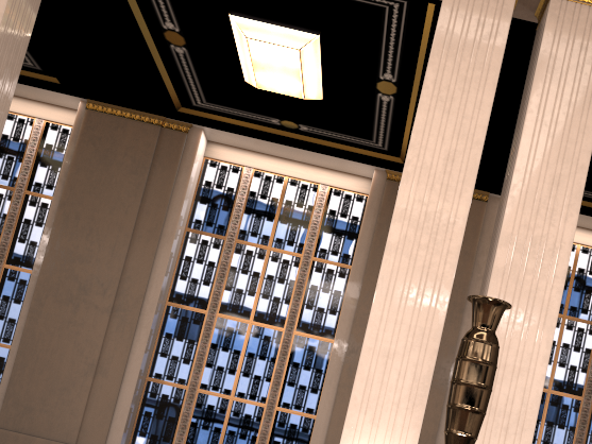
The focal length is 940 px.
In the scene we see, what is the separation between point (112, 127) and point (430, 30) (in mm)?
7066

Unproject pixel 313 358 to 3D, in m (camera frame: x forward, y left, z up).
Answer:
(15.94, -0.28, -2.33)

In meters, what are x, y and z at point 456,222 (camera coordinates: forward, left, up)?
(8.88, -1.52, 0.00)

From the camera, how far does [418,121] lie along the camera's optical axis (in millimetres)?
9164

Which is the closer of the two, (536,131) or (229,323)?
(536,131)

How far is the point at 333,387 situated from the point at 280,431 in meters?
1.29

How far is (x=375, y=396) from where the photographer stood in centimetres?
848

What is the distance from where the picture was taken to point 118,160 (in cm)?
1633

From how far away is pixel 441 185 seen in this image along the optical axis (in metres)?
8.99

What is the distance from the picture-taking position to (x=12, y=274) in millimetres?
16578

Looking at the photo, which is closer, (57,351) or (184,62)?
(184,62)

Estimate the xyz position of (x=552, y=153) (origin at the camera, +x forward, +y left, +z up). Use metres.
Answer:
(9.02, -2.46, 0.66)

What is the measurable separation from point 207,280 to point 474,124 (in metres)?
8.18

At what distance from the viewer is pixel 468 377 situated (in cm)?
709

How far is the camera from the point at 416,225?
8889mm

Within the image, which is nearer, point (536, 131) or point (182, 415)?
point (536, 131)

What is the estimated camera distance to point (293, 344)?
1602 cm

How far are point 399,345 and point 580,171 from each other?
2.44 m

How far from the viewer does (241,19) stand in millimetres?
12380

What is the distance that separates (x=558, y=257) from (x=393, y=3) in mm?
3885

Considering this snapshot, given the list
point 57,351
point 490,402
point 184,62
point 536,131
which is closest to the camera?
point 490,402

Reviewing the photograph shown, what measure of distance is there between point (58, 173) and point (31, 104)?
134 cm

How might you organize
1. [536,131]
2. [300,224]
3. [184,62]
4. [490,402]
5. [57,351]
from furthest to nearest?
[300,224]
[57,351]
[184,62]
[536,131]
[490,402]
